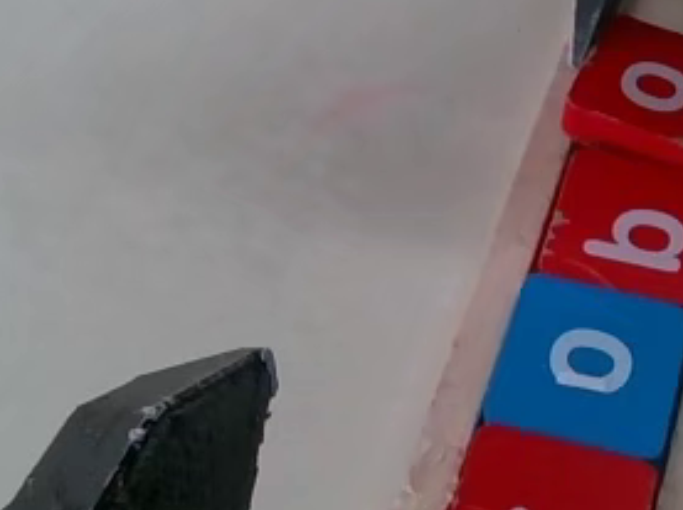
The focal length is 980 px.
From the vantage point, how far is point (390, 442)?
0.566 feet

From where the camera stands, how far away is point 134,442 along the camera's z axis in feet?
0.246

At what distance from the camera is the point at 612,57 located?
197mm

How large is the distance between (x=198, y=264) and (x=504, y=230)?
0.061 metres

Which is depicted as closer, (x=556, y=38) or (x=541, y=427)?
(x=541, y=427)

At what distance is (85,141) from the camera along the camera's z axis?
224 mm

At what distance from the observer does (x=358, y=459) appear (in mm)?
172

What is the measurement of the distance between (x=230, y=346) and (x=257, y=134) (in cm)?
5.2

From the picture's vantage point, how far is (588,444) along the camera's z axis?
0.154 m

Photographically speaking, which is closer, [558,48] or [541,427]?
[541,427]

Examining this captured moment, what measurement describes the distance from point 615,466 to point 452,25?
0.392 ft

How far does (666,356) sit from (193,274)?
9.4 cm

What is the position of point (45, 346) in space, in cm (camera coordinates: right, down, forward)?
(-5.5, 1.8, 19.6)

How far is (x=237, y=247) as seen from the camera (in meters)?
0.203

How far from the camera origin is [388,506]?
0.166 meters

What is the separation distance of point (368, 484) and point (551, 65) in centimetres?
10.6

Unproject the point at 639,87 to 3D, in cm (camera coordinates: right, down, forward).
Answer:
(6.0, -3.4, 19.2)

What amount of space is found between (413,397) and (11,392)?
74 mm

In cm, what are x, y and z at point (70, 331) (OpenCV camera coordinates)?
(-5.1, 1.5, 19.7)

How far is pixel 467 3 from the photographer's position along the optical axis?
233mm
